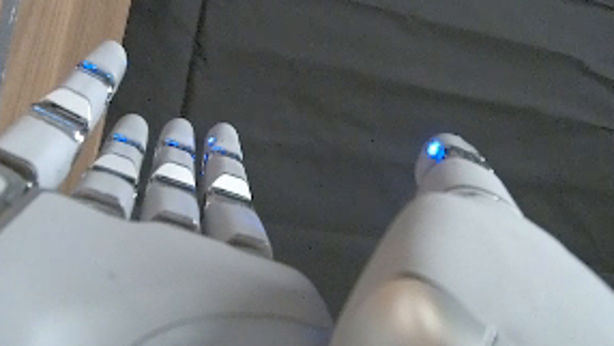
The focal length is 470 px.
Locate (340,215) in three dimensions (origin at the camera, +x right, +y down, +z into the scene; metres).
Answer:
(0.043, 0.051, 0.679)

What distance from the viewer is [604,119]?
762mm

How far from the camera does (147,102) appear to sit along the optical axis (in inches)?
22.35

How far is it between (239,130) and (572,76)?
1.649 ft

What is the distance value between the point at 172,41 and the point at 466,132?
0.43m

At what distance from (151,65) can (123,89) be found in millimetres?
43

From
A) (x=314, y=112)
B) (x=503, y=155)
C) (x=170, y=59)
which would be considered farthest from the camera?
(x=503, y=155)

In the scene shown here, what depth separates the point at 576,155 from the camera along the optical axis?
76.3 cm

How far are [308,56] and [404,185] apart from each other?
221 millimetres

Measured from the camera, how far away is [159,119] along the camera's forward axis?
57.7 cm

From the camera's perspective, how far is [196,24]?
22.48 inches

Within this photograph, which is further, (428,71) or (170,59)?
(428,71)

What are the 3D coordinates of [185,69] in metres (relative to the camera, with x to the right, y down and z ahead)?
(-0.154, -0.121, 0.577)

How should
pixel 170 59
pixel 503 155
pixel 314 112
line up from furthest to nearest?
pixel 503 155
pixel 314 112
pixel 170 59

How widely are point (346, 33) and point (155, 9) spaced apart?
0.25 metres

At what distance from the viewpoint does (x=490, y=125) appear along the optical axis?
2.358 ft

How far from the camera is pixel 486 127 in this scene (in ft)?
2.35

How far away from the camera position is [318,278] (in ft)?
2.25

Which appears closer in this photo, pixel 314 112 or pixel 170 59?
pixel 170 59

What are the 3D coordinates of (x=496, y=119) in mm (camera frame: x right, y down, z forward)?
(274, -77, 719)

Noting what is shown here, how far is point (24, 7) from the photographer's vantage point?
0.23 meters

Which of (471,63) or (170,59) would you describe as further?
(471,63)

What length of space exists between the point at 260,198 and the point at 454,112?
30.0cm
